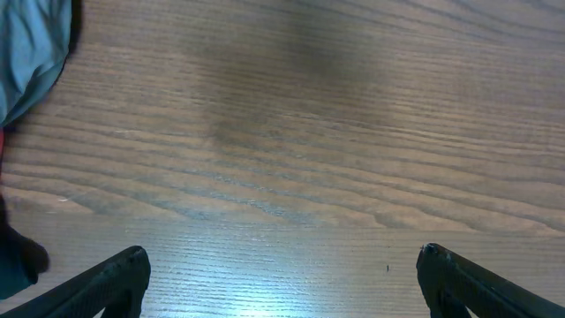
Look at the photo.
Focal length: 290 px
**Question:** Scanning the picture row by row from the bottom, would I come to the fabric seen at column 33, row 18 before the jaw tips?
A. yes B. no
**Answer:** B

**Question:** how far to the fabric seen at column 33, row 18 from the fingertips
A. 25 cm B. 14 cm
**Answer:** A

